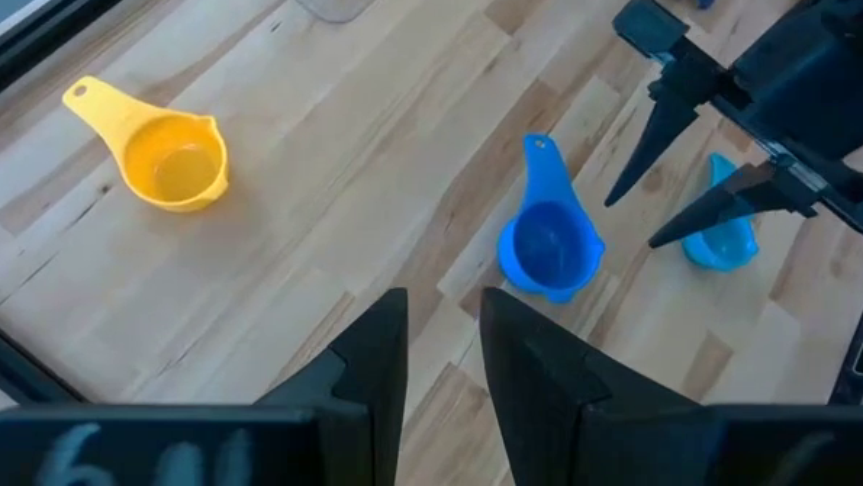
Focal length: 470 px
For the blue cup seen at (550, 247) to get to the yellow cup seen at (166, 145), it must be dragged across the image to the left.
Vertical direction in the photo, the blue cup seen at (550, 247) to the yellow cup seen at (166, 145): up.
